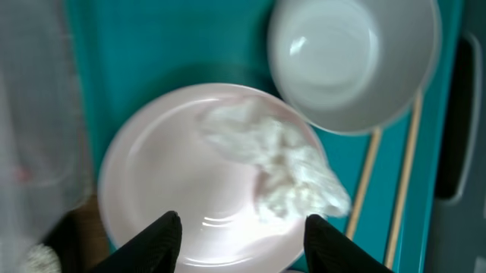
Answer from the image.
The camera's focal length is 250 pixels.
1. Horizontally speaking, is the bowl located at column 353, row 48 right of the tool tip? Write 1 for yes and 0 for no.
1
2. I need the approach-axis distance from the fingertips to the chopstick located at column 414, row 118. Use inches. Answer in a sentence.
Counting only the direction the gripper points, the chopstick located at column 414, row 118 is ahead of the jaw tips by 5.9 in.
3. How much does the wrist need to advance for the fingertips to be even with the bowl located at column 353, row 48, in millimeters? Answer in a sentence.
Counting only the direction the gripper points, the bowl located at column 353, row 48 is ahead of the jaw tips by 151 mm.
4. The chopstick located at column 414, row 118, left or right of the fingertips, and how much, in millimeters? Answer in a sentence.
Measured left/right from the fingertips, the chopstick located at column 414, row 118 sits 164 mm right.
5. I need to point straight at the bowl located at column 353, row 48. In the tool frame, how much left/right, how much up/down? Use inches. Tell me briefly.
Move the gripper 3.7 in right and 1.9 in up.
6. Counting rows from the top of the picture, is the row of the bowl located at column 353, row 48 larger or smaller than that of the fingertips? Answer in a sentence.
The row number is smaller for the bowl located at column 353, row 48.
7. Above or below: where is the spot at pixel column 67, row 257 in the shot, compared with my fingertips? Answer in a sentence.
The spot at pixel column 67, row 257 appears below the fingertips in the shot.
